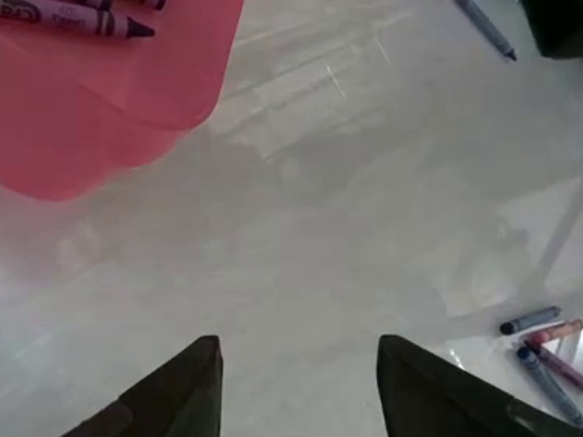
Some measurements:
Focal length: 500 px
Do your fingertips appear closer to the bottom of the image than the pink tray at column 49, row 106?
Yes
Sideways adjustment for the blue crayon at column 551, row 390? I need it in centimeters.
20.7 cm to the right
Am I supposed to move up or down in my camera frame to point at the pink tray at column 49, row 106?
Up
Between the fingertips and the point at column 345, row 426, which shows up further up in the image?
The fingertips
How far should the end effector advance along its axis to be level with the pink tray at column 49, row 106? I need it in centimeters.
Approx. 2.4 cm
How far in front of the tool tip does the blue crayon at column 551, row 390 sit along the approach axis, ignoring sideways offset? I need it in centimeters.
Approx. 21.5 cm
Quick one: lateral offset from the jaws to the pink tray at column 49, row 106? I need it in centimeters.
5.7 cm to the left
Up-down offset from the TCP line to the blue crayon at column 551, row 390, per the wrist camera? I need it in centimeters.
14.7 cm down
